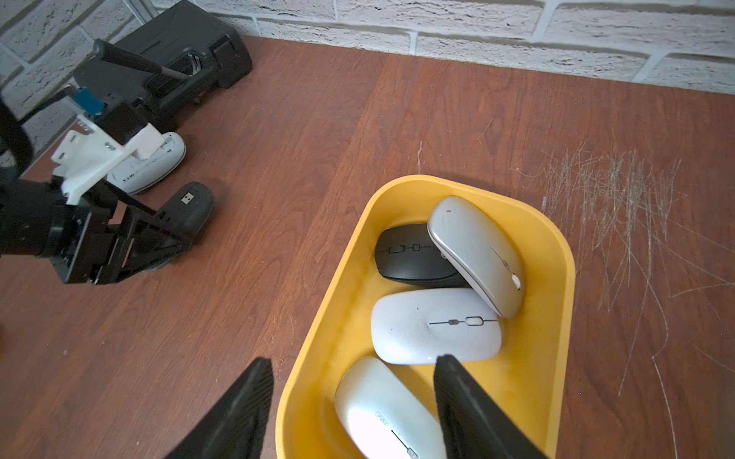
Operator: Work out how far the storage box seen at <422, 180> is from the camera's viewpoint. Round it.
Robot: 0.24 m.
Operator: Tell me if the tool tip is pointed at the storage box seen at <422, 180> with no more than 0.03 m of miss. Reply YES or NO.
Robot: NO.
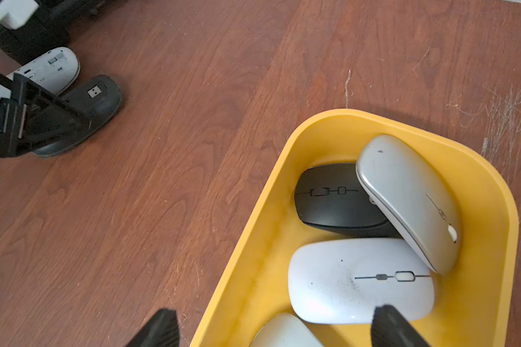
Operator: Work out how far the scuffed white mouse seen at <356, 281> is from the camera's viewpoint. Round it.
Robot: 0.22 m.
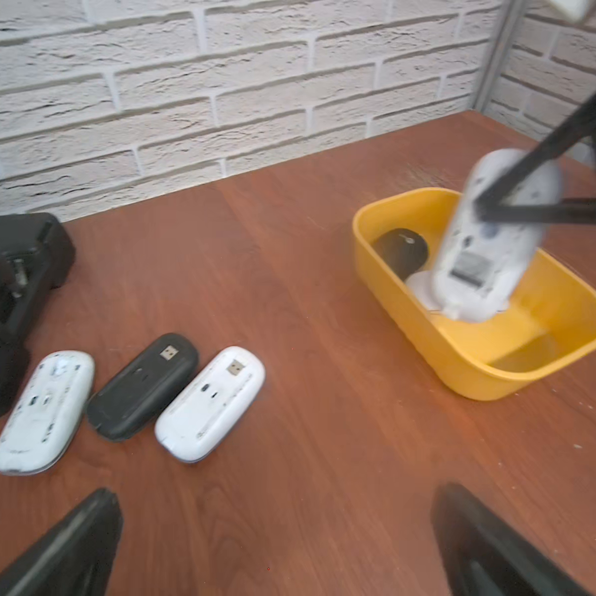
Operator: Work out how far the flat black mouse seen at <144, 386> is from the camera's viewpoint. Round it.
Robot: 0.31 m.
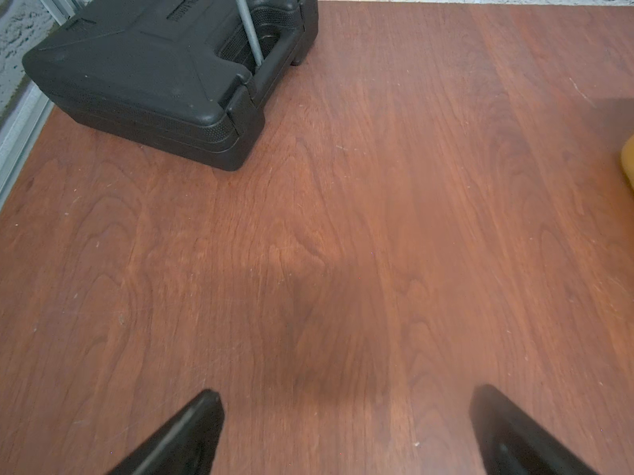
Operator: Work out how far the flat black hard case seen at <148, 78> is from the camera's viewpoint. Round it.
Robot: 0.22 m.
